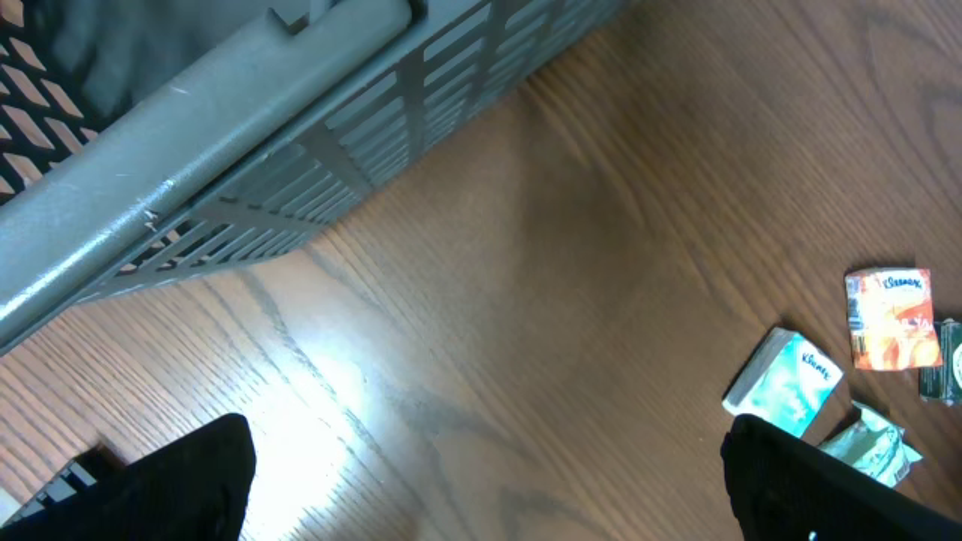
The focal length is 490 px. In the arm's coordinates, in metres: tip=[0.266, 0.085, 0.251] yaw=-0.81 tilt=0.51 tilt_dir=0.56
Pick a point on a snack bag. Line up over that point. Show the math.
Snack bag: at (890, 292)
Spot straight below the gripper: (442, 333)
Error right in the picture ~ 0.325 m
Error up in the picture ~ 0.033 m
Picture right, in the arm's axes = (cos(yaw), sin(yaw)) = (cos(-0.81), sin(-0.81)) = (0.689, -0.724)
Picture up, in the arm's axes = (-sin(yaw), cos(yaw)) = (0.724, 0.689)
Move = error right * picture right + error up * picture up = 0.325 * (0.689, -0.724) + 0.033 * (0.724, 0.689) = (0.248, -0.213) m
Target = tip + move = (0.266, 0.085) + (0.248, -0.213) = (0.514, -0.128) m
Distance to move = sqrt(0.248**2 + (-0.213)**2) = 0.327 m
Lined up to begin with (within 0.02 m)? 0.327 >= 0.02, so no
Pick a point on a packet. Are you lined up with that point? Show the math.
Packet: at (869, 448)
Spot straight below the gripper: (442, 333)
Error right in the picture ~ 0.329 m
Error up in the picture ~ -0.088 m
Picture right, in the arm's axes = (cos(yaw), sin(yaw)) = (cos(-0.81), sin(-0.81)) = (0.689, -0.724)
Picture up, in the arm's axes = (-sin(yaw), cos(yaw)) = (0.724, 0.689)
Move = error right * picture right + error up * picture up = 0.329 * (0.689, -0.724) + (-0.088) * (0.724, 0.689) = (0.163, -0.299) m
Target = tip + move = (0.266, 0.085) + (0.163, -0.299) = (0.429, -0.214) m
Distance to move = sqrt(0.163**2 + (-0.299)**2) = 0.341 m
Lined up (within 0.02 m)? 0.341 >= 0.02, so no
